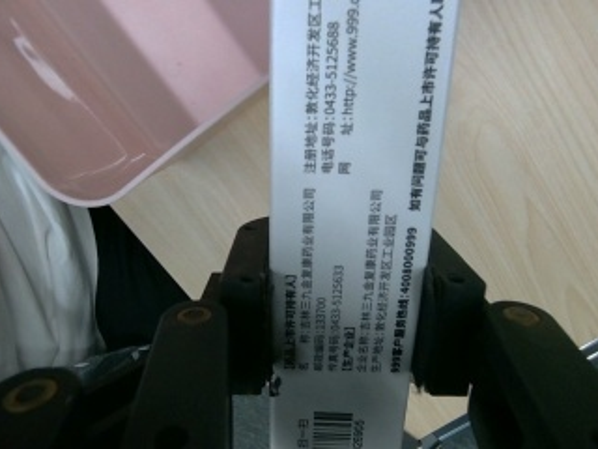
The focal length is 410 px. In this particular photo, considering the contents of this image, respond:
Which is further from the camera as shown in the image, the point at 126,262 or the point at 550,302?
the point at 126,262

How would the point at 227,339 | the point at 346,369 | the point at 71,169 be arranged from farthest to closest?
the point at 71,169 > the point at 346,369 > the point at 227,339

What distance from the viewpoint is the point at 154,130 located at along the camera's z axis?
28.4 cm

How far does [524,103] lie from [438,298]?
271 mm

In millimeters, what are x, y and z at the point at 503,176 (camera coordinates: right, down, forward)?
(152, -35, 302)

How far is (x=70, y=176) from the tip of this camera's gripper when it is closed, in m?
0.145

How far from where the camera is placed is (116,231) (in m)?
0.374

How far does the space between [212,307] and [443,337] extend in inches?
1.70

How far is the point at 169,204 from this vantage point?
1.005 ft

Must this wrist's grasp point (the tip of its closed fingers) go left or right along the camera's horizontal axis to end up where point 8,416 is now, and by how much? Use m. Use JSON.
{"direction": "left", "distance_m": 0.045}

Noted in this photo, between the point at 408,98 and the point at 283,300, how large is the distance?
4.5 centimetres

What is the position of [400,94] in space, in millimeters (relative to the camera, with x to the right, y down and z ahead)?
(18, -23, 71)

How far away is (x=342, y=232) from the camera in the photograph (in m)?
0.078

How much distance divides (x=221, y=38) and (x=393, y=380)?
25.3cm

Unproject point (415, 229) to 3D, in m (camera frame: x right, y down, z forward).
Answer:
(0.022, 0.001, 0.078)

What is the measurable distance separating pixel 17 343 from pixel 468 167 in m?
0.385

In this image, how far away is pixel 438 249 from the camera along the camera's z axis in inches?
3.38

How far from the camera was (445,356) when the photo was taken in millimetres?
77

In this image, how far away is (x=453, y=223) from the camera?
0.312 m

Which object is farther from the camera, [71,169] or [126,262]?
[126,262]

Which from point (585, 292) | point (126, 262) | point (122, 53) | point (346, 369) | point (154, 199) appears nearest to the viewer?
point (346, 369)

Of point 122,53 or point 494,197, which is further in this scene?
point 494,197

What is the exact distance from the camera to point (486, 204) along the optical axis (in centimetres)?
30.8

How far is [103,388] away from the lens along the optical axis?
0.207 ft

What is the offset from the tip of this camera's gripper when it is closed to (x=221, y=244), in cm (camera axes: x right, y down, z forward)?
(-6.8, 0.9, 20.3)

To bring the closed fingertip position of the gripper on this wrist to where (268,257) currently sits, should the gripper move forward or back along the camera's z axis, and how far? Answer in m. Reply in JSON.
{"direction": "back", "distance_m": 0.027}

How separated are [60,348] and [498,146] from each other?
1.315ft
